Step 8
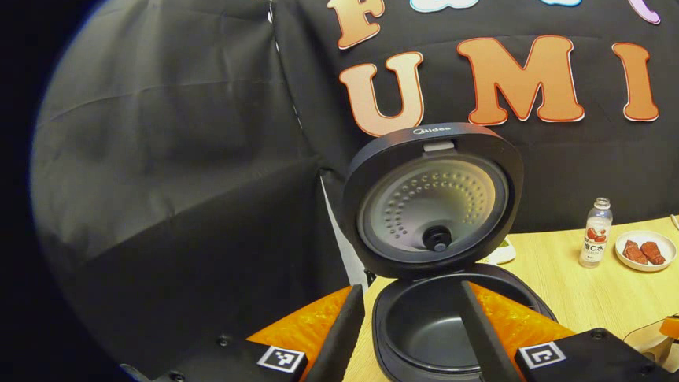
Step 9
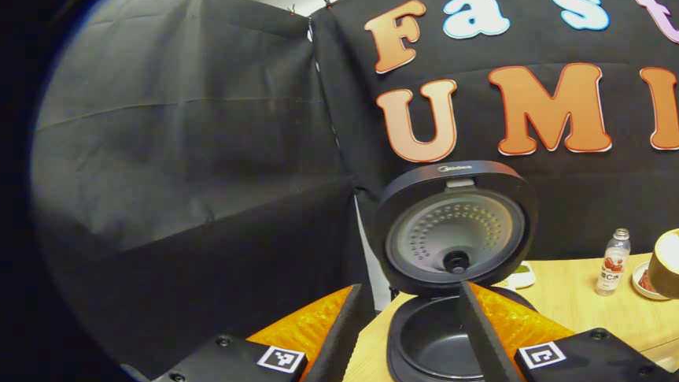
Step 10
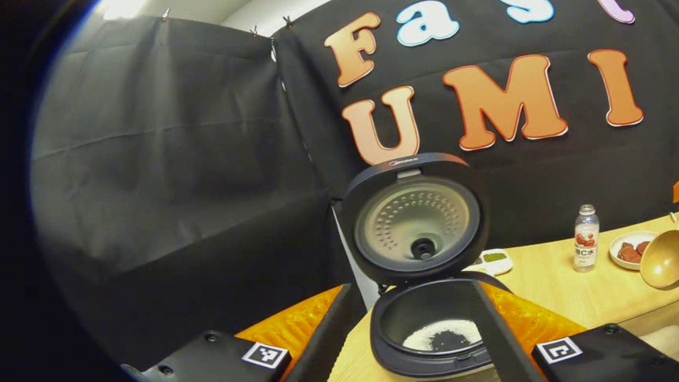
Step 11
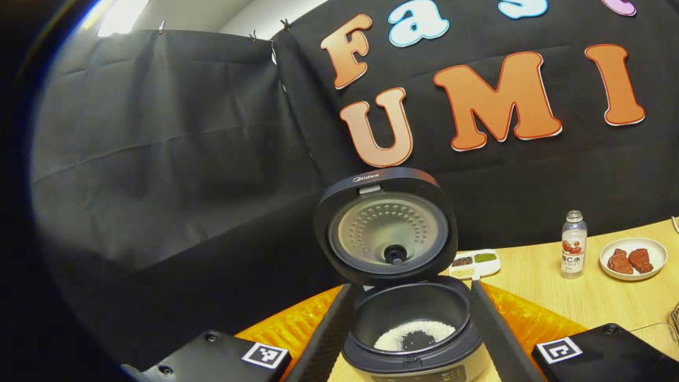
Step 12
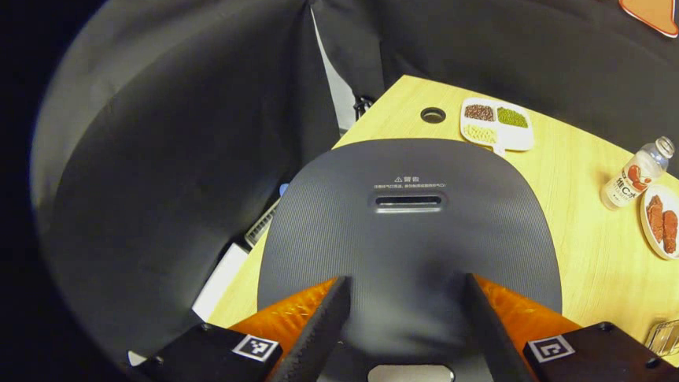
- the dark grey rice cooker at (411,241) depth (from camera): 16.8 cm.
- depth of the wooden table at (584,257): 23.6 cm.
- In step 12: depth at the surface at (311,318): 10.6 cm.
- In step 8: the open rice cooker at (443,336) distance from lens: 31.0 cm.
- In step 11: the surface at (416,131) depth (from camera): 81.0 cm.
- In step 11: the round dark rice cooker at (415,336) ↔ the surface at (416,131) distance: 70.7 cm.
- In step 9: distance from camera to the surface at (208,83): 67.6 cm.
